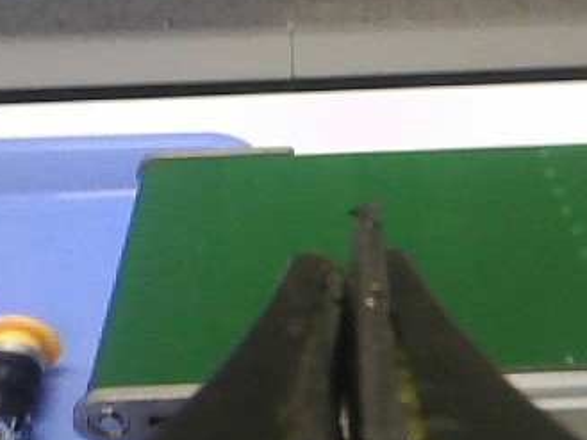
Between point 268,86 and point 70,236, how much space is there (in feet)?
0.625

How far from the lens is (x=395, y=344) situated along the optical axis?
89 mm

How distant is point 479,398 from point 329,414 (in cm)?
1.4

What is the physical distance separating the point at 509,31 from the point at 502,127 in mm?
72

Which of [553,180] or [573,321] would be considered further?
[553,180]

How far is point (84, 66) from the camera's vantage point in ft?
2.018

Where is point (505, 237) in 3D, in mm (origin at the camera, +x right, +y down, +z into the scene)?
(96, 8, 394)

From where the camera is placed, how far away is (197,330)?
36.3 cm

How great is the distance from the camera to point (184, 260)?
0.396 meters

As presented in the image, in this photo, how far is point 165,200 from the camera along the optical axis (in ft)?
1.406

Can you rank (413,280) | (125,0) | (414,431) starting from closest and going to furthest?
(414,431), (413,280), (125,0)

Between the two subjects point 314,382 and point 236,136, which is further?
point 236,136

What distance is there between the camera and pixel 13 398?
0.390 metres

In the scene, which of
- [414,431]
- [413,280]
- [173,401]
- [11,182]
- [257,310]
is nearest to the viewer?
[414,431]

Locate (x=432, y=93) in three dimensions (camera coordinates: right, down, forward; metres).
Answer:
(0.100, -0.090, 0.618)

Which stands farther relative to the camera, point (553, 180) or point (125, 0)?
point (125, 0)

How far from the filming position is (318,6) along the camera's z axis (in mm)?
579

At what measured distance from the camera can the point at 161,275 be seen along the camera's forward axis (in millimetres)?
390

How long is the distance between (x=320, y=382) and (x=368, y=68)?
1.801ft

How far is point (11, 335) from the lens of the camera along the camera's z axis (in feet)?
1.351

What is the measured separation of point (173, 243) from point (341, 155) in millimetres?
100

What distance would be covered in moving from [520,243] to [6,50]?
388 millimetres

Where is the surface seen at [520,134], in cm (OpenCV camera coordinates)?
(15.1, -5.6, 57.5)
